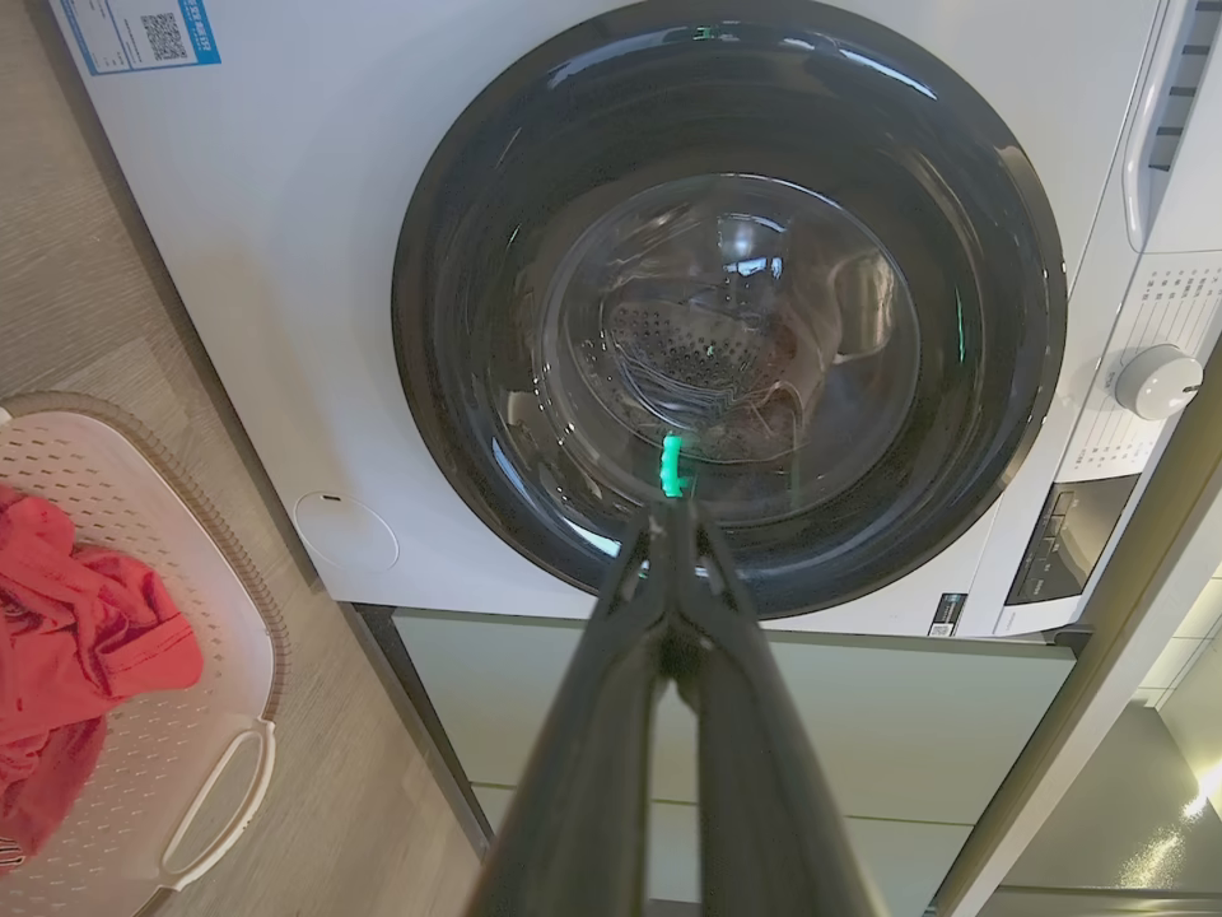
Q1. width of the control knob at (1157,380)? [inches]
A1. 1.9 in

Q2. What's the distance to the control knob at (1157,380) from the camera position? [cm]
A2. 42.1 cm

